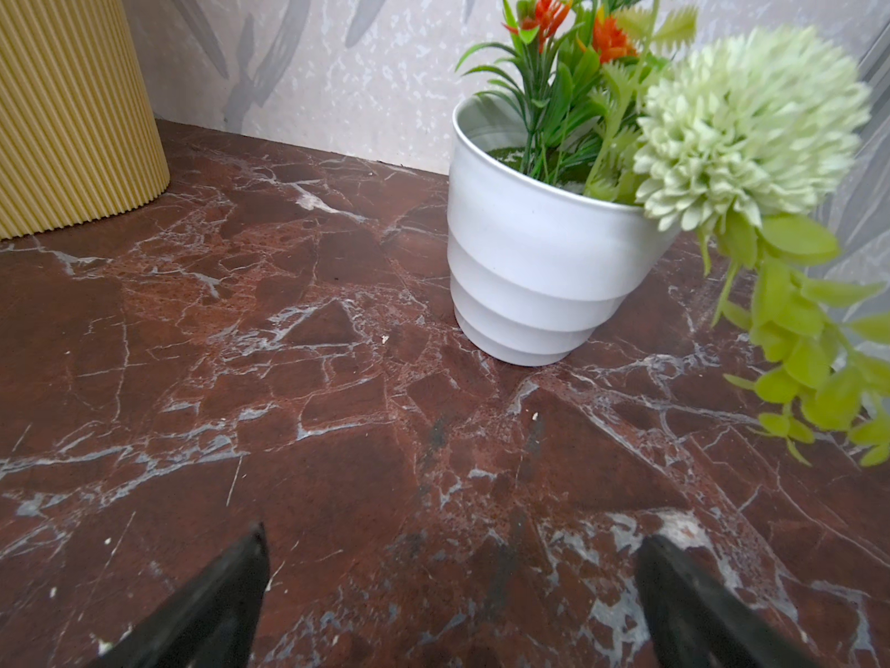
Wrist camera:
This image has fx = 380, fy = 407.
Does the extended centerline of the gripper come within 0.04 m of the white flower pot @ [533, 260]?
no
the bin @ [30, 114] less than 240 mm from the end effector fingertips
no
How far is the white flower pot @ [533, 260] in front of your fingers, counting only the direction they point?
about 4.1 in
